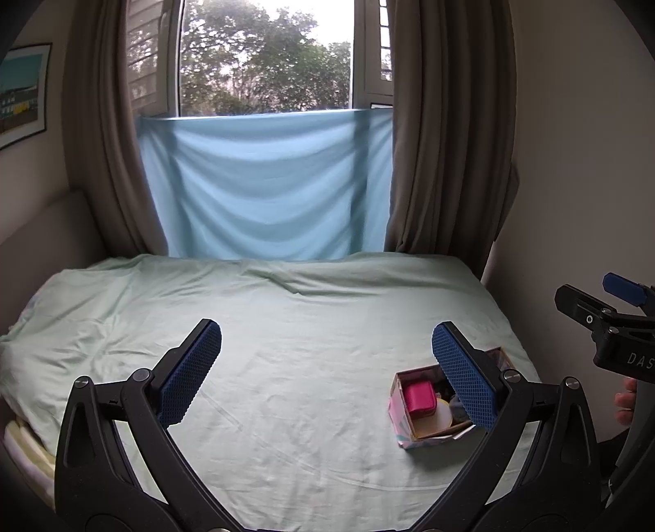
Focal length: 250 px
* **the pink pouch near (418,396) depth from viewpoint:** 0.460 m.
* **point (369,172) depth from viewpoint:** 1.094 m.
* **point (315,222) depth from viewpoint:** 1.209 m.
